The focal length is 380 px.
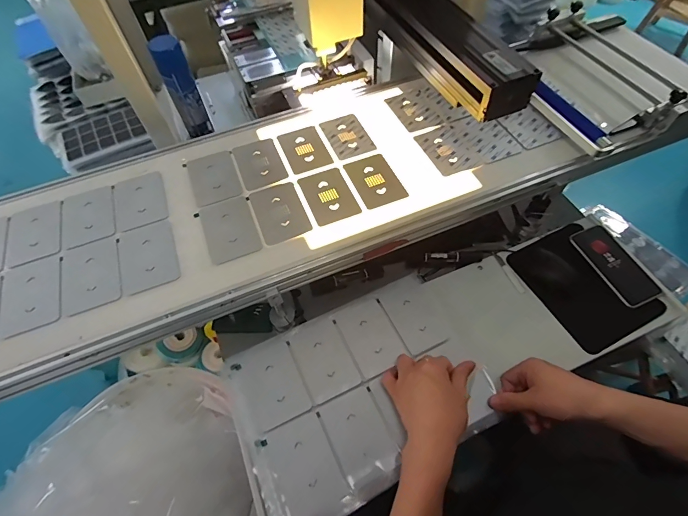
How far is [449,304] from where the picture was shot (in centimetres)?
65.0

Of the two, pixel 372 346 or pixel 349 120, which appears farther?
pixel 349 120

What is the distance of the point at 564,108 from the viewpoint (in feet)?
2.203

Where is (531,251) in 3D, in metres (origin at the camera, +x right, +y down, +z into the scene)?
(0.353, -0.013, 0.715)

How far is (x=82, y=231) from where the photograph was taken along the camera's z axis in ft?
1.962

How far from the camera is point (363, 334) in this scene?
2.018 ft

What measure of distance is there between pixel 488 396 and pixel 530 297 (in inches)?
8.43

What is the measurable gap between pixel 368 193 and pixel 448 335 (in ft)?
0.865

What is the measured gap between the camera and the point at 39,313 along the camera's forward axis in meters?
0.526

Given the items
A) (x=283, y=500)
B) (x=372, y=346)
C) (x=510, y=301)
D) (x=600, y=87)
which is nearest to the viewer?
(x=283, y=500)

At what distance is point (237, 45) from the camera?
102.3 cm

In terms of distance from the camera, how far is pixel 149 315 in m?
0.521

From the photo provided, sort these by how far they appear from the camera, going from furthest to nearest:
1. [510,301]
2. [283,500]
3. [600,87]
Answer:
[600,87] > [510,301] > [283,500]

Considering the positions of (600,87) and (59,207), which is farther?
(600,87)

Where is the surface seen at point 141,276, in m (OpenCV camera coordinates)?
(-0.295, 0.028, 0.553)

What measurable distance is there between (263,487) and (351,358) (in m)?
0.214

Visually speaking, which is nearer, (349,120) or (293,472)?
(293,472)

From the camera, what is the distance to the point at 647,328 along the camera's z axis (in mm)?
650

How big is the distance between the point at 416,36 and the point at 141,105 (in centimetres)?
51.3

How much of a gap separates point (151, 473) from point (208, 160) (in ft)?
1.757

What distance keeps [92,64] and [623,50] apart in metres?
1.035

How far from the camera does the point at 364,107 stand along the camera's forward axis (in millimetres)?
737

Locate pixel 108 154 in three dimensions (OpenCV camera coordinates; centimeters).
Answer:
(-76.5, -33.7, 123.3)
